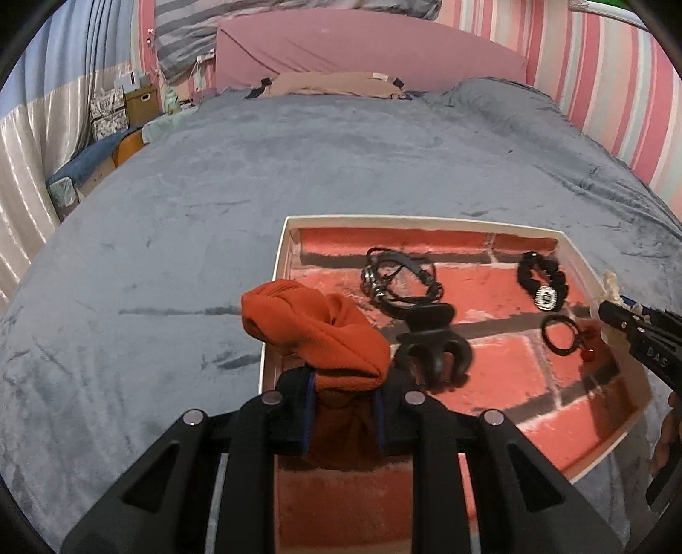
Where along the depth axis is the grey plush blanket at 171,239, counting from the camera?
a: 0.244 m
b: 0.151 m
a
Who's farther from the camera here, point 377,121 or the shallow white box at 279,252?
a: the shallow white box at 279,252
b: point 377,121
b
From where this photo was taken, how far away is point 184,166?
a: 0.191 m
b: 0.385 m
b
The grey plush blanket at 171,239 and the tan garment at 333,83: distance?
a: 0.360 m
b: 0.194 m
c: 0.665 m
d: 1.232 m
d
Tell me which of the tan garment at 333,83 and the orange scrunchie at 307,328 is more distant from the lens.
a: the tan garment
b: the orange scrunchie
a
